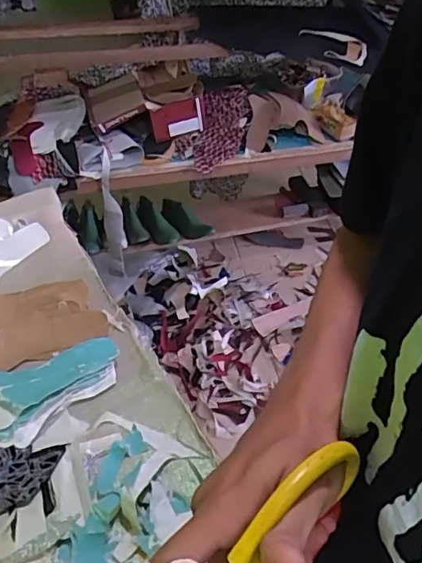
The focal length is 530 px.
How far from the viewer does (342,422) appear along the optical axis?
0.346 metres

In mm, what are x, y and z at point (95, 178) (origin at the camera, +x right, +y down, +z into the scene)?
(-283, -256, 1307)

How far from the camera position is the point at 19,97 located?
53.70 inches

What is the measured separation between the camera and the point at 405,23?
11.03 inches

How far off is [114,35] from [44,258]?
71.0cm

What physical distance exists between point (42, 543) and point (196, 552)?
42.0 cm

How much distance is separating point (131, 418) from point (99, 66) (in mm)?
1033

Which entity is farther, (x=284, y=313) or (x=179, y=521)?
(x=284, y=313)

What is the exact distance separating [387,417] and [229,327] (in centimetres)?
148.7

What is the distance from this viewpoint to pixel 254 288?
190.9cm

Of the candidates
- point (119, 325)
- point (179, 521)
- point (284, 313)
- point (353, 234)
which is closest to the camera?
point (353, 234)

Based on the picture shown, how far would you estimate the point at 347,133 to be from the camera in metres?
1.419

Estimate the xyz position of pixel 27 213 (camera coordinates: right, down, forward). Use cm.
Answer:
(-34.4, -13.0, 100.8)

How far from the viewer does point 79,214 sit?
5.772 feet

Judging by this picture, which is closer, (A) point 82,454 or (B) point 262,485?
(B) point 262,485

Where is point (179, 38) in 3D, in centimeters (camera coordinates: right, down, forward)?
(-8.8, -67.5, 142.5)

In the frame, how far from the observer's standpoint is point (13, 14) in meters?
1.230

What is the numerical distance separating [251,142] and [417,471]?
1214mm

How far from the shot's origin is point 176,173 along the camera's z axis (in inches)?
53.45

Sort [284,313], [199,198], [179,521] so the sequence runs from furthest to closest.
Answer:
[199,198]
[284,313]
[179,521]

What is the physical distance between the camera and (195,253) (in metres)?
2.002

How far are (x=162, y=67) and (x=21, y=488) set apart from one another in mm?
1159
